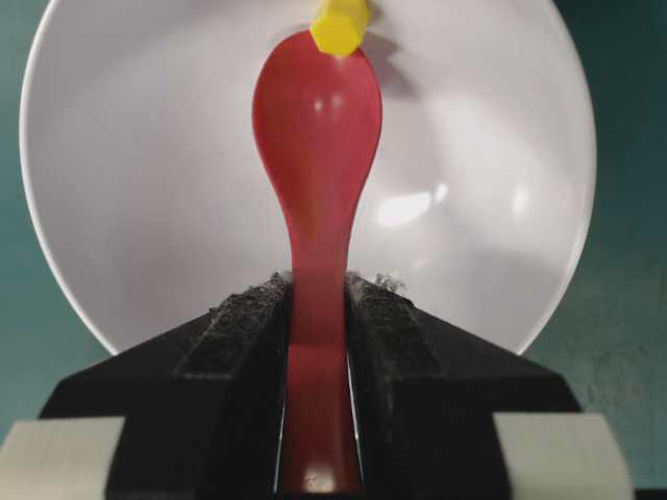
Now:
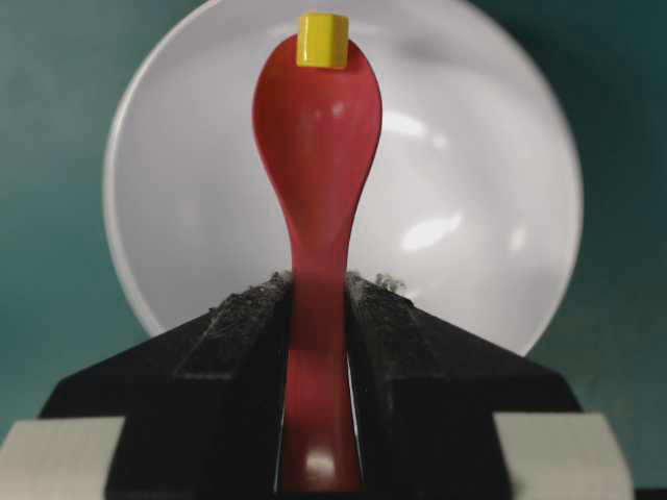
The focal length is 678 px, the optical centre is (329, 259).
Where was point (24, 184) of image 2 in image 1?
out of view
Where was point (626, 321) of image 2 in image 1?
[644, 294]
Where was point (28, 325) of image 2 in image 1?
out of view
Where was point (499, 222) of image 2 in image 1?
[497, 187]
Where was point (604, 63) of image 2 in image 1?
out of view
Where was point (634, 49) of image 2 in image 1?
out of view
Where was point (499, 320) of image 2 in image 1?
[493, 305]
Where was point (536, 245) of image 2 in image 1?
[539, 221]
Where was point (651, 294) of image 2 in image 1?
out of view
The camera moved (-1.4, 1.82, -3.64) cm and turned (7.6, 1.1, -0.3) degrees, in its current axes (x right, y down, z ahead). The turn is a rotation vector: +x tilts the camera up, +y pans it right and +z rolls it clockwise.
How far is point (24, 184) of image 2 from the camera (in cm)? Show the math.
Same point in image 1: out of view, so can't triangulate
Estimated depth ~ 30.2 cm
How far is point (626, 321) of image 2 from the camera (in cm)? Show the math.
Same point in image 1: (644, 294)
Lens distortion: small
Corrected for the turn = (644, 294) rotated by (-7.6, -1.1, 0.3) degrees = (633, 386)
Disparity in y = 386 - 321 = 65 px
Pixels from centre = 386 - 259 = 127 px
Depth = (focal length * move down - pixels from centre * move ahead) / disparity = (678 * 1.82 - 127 * (-3.64)) / 65 = (1233.96 - (-462.28)) / 65 = 1696.24 / 65 = 26.1 cm
